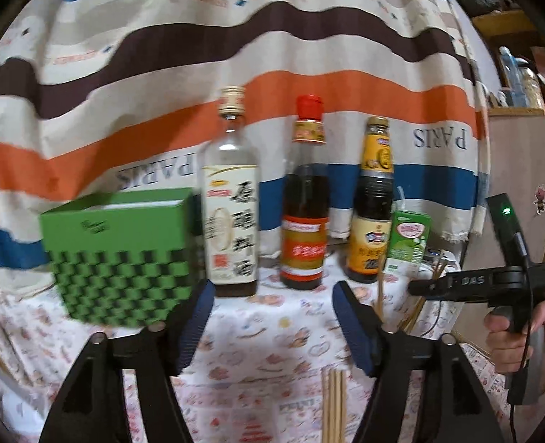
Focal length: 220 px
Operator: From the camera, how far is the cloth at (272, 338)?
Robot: 10 inches
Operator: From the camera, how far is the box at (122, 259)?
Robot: 7 inches
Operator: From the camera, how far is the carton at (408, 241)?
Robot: 12 inches
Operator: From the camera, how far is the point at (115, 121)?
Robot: 8 inches
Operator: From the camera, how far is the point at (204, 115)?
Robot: 11 inches
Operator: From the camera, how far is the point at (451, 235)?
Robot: 11 inches
